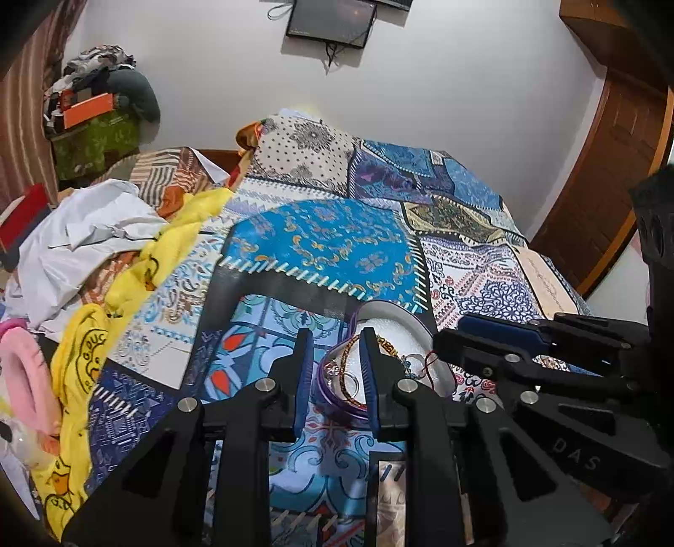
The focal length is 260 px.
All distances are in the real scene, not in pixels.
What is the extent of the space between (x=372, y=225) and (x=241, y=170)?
1.281ft

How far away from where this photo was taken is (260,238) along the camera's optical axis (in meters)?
0.255

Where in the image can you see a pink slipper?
(25, 370)

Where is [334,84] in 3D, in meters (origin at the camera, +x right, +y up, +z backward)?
(-0.019, 0.983, -1.108)

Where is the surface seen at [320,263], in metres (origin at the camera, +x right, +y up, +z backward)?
(-0.017, 0.008, -0.255)

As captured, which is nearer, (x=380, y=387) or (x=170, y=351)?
(x=380, y=387)

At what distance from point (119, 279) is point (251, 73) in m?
1.247

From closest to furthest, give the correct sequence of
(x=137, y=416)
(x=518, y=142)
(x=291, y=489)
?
1. (x=291, y=489)
2. (x=137, y=416)
3. (x=518, y=142)

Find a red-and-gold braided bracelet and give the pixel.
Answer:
(343, 374)

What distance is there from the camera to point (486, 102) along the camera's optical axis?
1.150m

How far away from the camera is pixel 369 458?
13.8 centimetres

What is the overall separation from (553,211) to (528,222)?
0.285m

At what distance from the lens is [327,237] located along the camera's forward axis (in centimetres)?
29.7

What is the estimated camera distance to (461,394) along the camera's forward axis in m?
0.182

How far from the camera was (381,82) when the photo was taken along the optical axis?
1.105 meters

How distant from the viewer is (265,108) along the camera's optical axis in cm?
116.0

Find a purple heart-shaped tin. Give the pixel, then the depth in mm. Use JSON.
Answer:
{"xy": [415, 322], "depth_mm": 203}

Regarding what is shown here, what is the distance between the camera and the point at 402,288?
275 millimetres

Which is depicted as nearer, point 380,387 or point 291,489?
point 380,387

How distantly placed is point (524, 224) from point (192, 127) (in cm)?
263.6

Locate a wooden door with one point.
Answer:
(611, 168)
